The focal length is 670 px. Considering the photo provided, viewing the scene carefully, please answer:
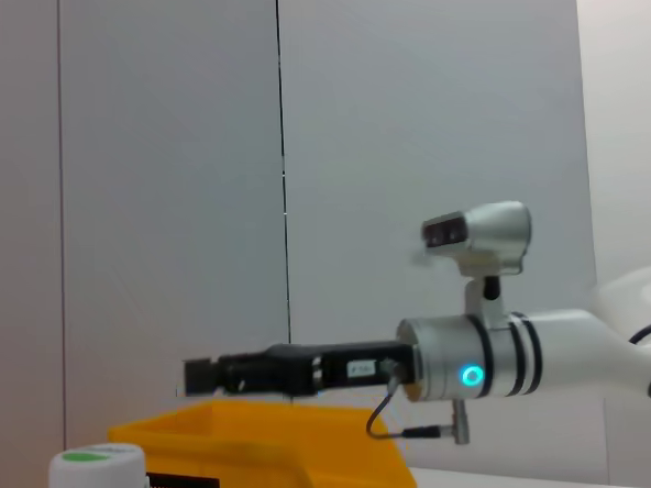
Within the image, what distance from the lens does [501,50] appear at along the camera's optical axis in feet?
2.79

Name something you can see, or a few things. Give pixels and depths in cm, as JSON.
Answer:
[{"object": "trash can", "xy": [253, 448], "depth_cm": 48.6}]

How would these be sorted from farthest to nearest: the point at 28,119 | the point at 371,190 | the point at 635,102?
1. the point at 635,102
2. the point at 371,190
3. the point at 28,119

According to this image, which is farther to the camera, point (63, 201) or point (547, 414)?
point (547, 414)

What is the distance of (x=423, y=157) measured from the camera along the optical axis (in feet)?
2.90

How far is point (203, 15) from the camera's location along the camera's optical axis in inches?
32.10

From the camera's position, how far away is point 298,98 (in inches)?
37.70

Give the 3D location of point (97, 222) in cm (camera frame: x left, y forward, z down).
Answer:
(21.6, 63.1, -2.0)

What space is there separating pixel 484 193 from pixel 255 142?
30.6cm

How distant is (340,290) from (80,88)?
43.6cm

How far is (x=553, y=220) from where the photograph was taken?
0.82m

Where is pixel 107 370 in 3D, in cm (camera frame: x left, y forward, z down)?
(20.4, 62.7, 11.9)

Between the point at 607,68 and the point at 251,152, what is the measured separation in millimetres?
1019

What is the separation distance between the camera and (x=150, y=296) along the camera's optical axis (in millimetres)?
686

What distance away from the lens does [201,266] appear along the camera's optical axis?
0.77 metres

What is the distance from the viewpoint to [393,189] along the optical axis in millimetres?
896

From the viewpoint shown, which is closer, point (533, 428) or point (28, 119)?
point (28, 119)

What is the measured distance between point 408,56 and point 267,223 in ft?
0.96
